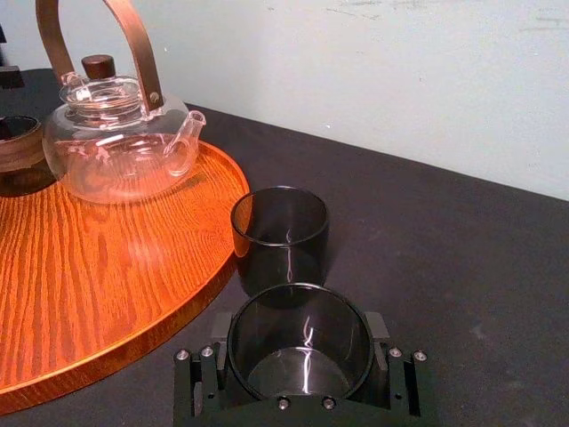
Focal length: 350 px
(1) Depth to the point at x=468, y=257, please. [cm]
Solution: 27.7
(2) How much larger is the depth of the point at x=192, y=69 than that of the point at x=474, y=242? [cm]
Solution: 24.7
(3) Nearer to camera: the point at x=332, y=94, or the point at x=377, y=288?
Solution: point at x=377, y=288
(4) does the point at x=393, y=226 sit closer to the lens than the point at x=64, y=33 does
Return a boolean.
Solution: True
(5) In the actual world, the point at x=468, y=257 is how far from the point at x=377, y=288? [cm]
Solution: 8.5
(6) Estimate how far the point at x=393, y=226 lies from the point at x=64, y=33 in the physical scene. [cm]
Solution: 75.9
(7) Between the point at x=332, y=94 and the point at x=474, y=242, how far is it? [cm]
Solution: 23.9
